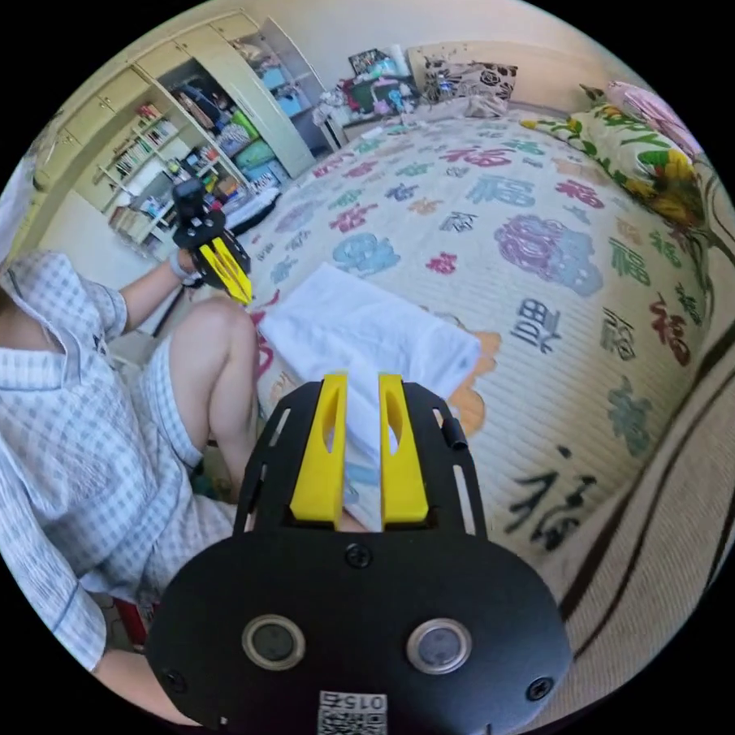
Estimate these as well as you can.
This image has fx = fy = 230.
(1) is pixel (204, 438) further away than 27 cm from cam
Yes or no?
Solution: yes
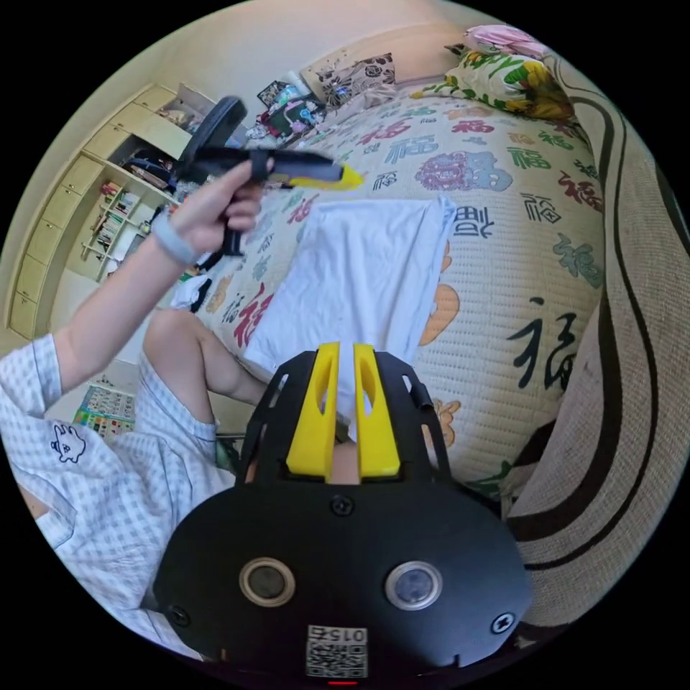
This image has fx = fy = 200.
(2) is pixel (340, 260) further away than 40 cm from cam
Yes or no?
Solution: no
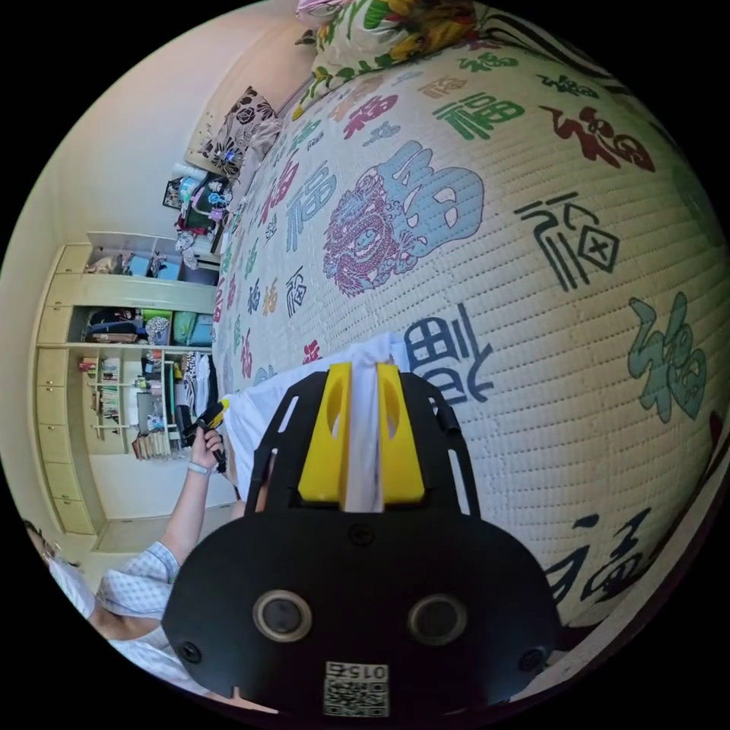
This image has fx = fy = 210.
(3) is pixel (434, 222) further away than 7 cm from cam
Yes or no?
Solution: yes
